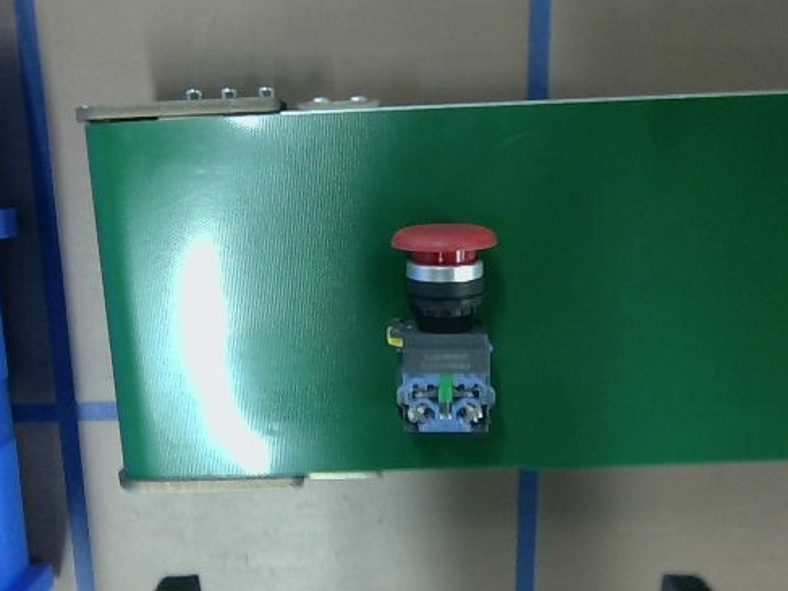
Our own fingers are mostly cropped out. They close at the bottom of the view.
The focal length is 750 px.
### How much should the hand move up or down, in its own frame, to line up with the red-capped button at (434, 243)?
2.9 in up in the tool frame.

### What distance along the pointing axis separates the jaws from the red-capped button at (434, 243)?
5.1 in or so.

